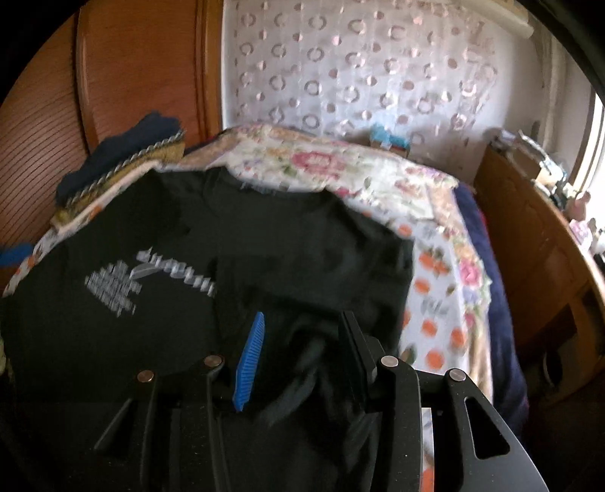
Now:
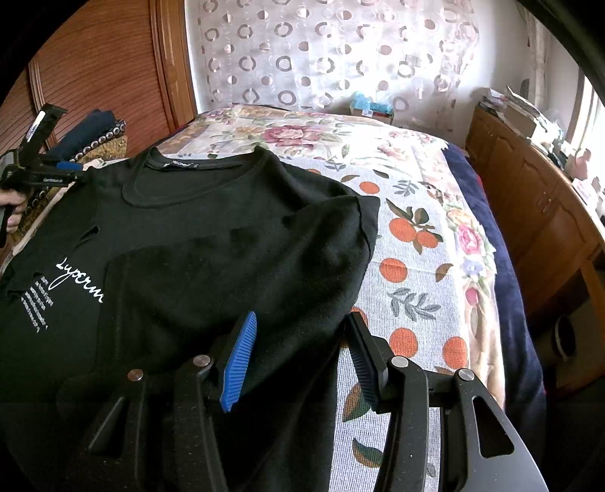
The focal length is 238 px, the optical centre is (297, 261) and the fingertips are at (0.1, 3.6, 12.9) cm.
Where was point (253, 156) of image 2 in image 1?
[323, 195]
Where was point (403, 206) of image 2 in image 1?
[428, 245]
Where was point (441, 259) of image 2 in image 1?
[445, 288]
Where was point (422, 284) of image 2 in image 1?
[429, 307]
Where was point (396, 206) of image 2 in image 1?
[423, 244]
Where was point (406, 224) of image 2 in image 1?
[428, 258]
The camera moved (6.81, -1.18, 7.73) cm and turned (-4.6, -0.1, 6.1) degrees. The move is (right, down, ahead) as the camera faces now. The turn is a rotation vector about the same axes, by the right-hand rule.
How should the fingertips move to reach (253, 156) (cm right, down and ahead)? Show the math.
Same point in image 1: (323, 195)
Lens distortion: small
Without the rotation = (323, 195) rotated by (4.6, 0.1, -6.1) degrees = (316, 171)
Disparity in x = 316 - 253 = 63 px
Pixels from centre = 316 - 297 = 19 px
Depth = (focal length × move right - pixels from centre × move ahead) / disparity = (238 × 6.81 - 19 × 7.73) / 63 = (1620.78 - 146.87) / 63 = 1473.91 / 63 = 23.4 cm
Right of the camera ≈ -4.6 cm
Down from the camera ≈ -11.2 cm
Offset = (right, down, depth) - fingertips = (-4.6, -11.2, 23.4) - (0.1, 3.6, 12.9) = (-4.7, -14.8, 10.5) cm
Between the fingers? no
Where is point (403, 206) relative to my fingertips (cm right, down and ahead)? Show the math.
Same point in image 1: (428, 245)
Lens distortion: too large to triangulate
Depth by eye ≈ 20.1 cm
Right of the camera ≈ 9.9 cm
Down from the camera ≈ -5.1 cm
Offset = (right, down, depth) - fingertips = (9.9, -5.1, 20.1) - (0.1, 3.6, 12.9) = (9.8, -8.7, 7.2) cm
Between the fingers? no
